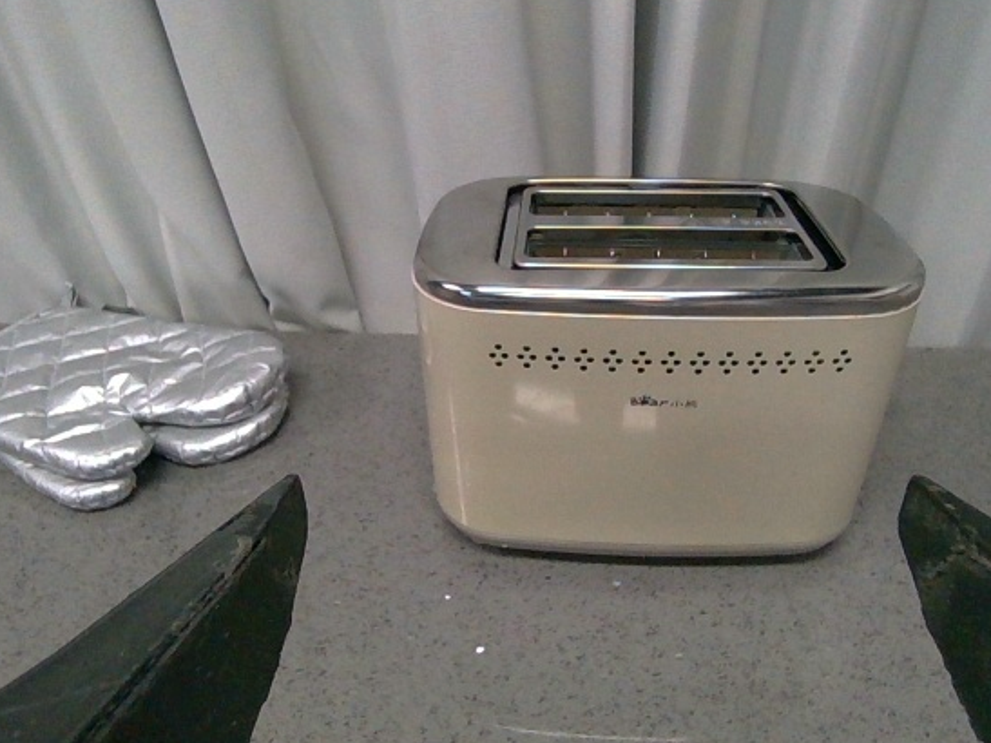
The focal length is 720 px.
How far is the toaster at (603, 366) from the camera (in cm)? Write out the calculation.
Physical size ~ 23.1 cm
Edge pixels: (423, 363), (896, 371)
Size in the image = sqrt((896 - 423)**2 + (371 - 363)**2) = 473 px
Depth = focal length * physical size / size in the image = 720 * 23.1 / 473 = 35.2 cm
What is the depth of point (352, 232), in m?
0.61
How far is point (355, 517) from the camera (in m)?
0.45
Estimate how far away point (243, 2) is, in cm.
49.0
